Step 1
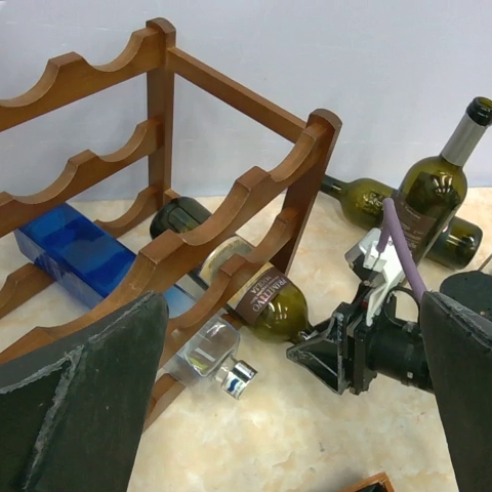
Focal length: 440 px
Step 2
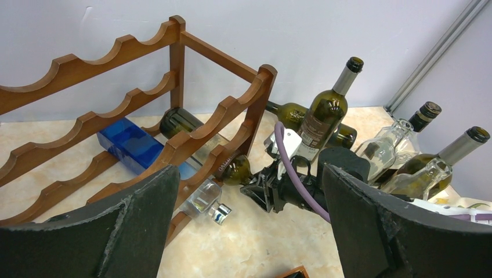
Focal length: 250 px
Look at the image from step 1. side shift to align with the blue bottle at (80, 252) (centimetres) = 22.9 left
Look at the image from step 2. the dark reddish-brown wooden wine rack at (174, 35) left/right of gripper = left
